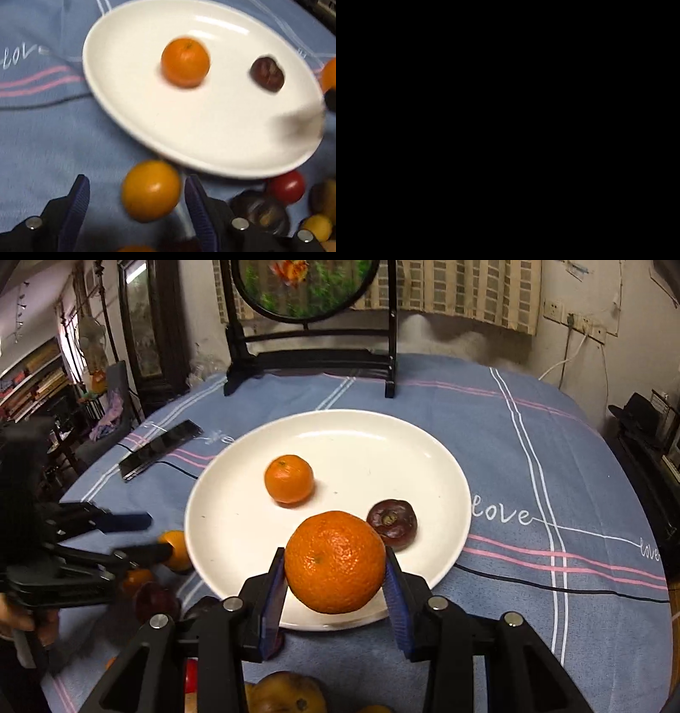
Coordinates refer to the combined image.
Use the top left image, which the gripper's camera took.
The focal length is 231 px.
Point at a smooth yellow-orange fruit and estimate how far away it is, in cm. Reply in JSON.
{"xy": [150, 191], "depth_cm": 12.4}
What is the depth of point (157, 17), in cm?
26.9
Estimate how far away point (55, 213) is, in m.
0.082
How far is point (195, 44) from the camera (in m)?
0.194
